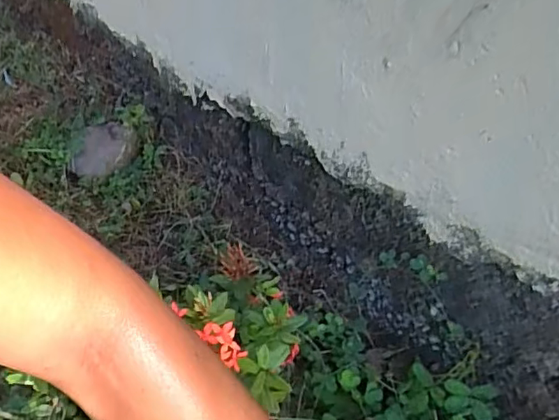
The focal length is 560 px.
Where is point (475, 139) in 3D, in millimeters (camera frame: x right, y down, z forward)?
(145, -53, 436)

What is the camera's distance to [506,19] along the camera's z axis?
1.249 feet

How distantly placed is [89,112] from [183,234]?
30.1 cm

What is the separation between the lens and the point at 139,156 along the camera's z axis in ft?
2.616

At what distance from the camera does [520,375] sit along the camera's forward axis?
514 mm

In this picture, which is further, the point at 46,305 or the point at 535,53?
the point at 535,53

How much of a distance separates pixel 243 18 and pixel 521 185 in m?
0.495

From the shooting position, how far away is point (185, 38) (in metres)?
0.854

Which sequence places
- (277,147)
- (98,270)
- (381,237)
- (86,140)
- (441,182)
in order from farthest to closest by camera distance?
(86,140) → (277,147) → (381,237) → (441,182) → (98,270)

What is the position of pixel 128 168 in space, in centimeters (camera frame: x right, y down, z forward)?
(-21.8, -5.9, 78.0)

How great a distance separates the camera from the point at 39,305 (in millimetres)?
195

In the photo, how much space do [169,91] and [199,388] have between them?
1.895 ft

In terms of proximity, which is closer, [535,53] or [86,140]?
[535,53]

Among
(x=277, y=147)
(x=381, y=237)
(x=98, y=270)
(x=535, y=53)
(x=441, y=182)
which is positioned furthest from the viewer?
(x=277, y=147)

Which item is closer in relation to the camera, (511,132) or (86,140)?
(511,132)

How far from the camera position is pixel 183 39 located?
85.2cm

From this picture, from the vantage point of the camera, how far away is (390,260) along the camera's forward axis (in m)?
0.545

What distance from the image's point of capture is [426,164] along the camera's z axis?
481 millimetres

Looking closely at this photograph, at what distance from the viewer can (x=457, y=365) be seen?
0.553m

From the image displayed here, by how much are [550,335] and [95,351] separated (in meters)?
0.380

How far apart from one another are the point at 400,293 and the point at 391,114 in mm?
199

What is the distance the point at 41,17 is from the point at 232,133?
20.33 inches

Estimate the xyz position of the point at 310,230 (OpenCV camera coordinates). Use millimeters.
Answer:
(36, 25, 666)
